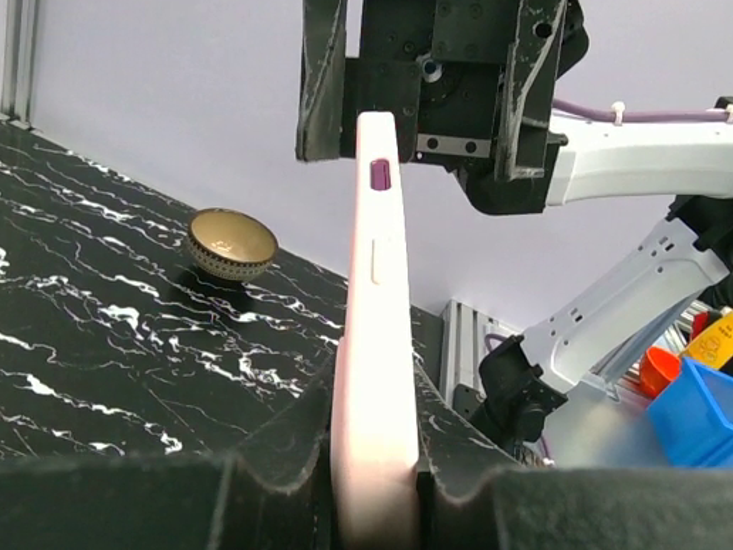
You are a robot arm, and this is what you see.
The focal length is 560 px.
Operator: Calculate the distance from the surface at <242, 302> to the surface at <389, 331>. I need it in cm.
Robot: 61.8cm
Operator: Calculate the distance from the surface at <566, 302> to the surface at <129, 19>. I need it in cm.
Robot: 76.8cm
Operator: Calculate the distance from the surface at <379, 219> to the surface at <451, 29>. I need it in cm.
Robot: 18.6cm
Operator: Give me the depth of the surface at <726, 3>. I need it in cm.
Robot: 67.5cm
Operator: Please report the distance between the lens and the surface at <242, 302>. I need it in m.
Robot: 0.695m
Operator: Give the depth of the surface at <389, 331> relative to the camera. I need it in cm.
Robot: 9.8cm
